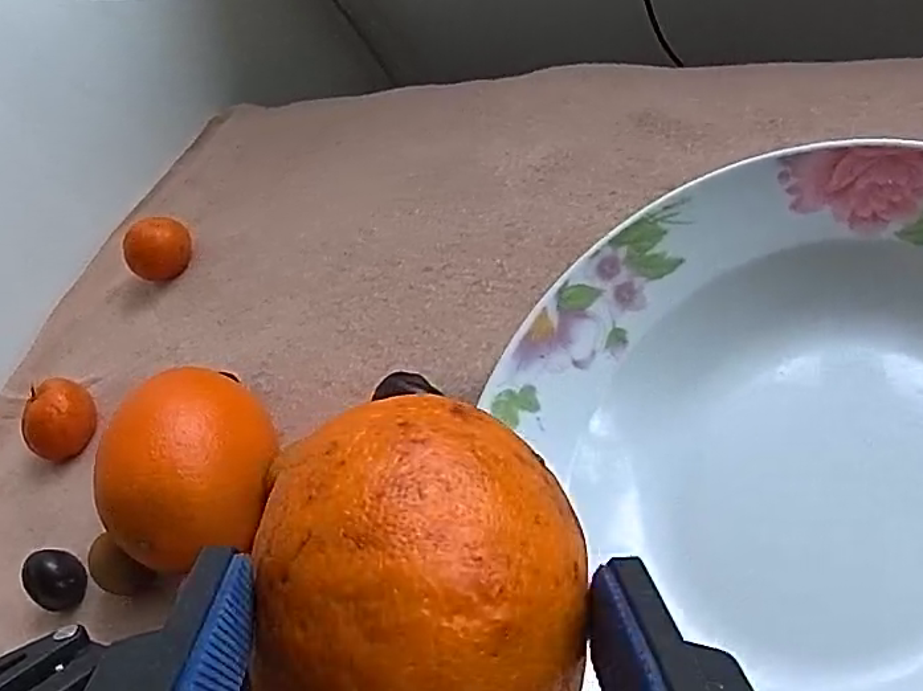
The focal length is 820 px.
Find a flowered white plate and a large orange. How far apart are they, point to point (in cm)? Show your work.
Flowered white plate: at (889, 409), depth ~ 17.6 cm
Large orange: at (419, 553), depth ~ 10.7 cm
Difference in the image plane ~ 11.7 cm
Depth difference = 17.6 - 10.7 = 6.9 cm
Distance = sqrt(difference in the image plane**2 + depth difference**2) = sqrt(11.7**2 + 6.9**2) = 13.6 cm
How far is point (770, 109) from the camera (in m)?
0.263
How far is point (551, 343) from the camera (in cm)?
21.7
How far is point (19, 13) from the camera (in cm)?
41.9
